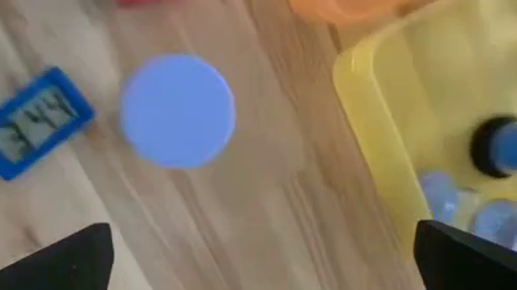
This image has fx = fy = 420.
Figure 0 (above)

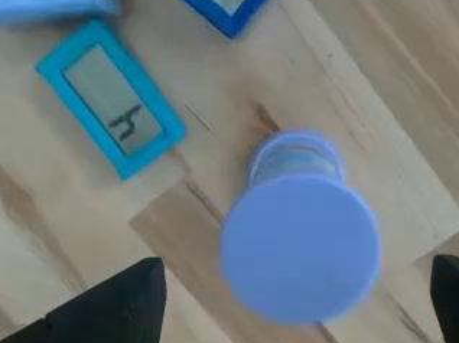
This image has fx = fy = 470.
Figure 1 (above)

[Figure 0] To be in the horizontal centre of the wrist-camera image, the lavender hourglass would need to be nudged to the right.
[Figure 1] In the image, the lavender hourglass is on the right.
